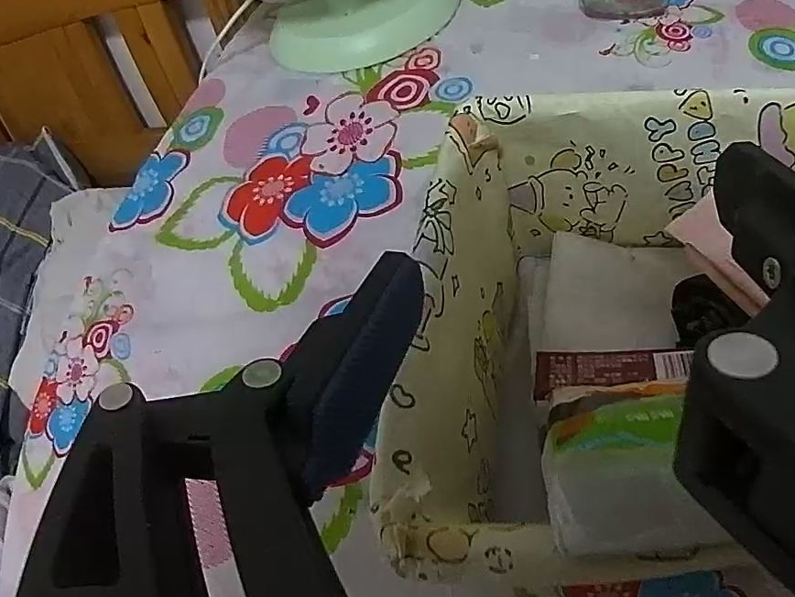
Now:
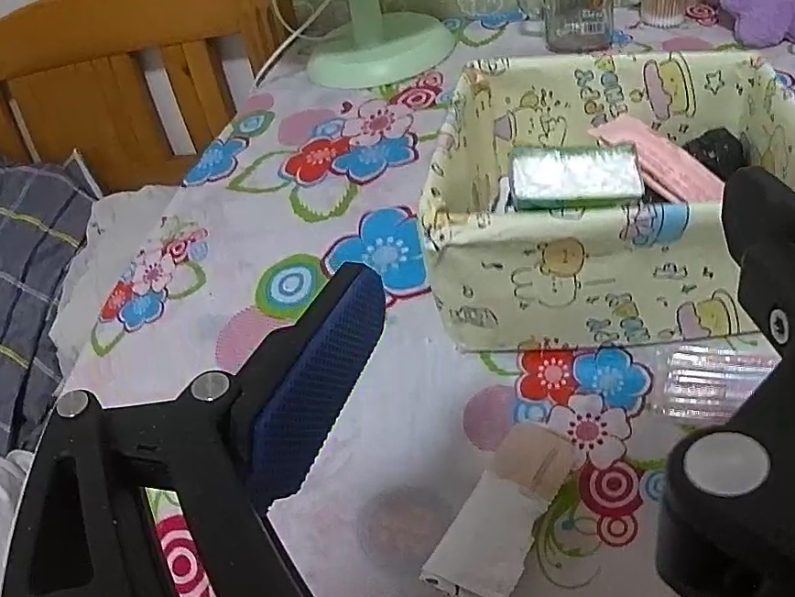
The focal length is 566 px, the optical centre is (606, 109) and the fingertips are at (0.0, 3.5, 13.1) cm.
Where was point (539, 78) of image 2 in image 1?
[582, 128]
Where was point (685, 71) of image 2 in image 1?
out of view
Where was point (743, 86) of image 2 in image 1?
out of view
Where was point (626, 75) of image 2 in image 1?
[730, 124]
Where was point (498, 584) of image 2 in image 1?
out of view
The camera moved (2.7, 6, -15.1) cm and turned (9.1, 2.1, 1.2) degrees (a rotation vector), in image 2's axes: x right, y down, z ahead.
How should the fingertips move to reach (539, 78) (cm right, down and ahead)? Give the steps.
Same point in image 1: (582, 128)
Lens distortion: small
With the camera's turn undone = (582, 128) rotated by (-9.1, -2.1, -1.2) degrees = (562, 220)
Disparity in y = 220 − 78 = 142 px
Pixels from centre = 220 − 109 = 111 px
Depth = (focal length × move down − pixels from centre × move ahead) ÷ disparity = (566 × 6 − 111 × (-15.1)) ÷ 142 = (3396 − (-1676.1)) ÷ 142 = 5072.1 ÷ 142 = 35.7 cm
Right of the camera = (x − centre x) × depth ÷ focal length = (539 − 606) × 35.7 ÷ 566 = -4.2 cm
Down from the camera = (y − centre y) × depth ÷ focal length = (78 − 109) × 35.7 ÷ 566 = -2.0 cm
From the fingertips = (right, down, depth) − fingertips = (-4.2, -2.0, 35.7) − (0.0, 3.5, 13.1) = (-4.2, -5.5, 22.6) cm
Is that point where the fingertips would close? no
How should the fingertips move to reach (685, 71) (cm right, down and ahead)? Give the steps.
Same point in image 1: out of view, so can't triangulate
Depth by eye ≈ 36.1 cm
Right of the camera = (x − centre x) × depth ÷ focal length = (685 − 606) × 36.1 ÷ 566 = 5.0 cm
Down from the camera = (y − centre y) × depth ÷ focal length = (71 − 109) × 36.1 ÷ 566 = -2.4 cm
From the fingertips = (right, down, depth) − fingertips = (5.0, -2.4, 36.1) − (0.0, 3.5, 13.1) = (5.0, -5.9, 23.0) cm
Is that point where the fingertips would close? no
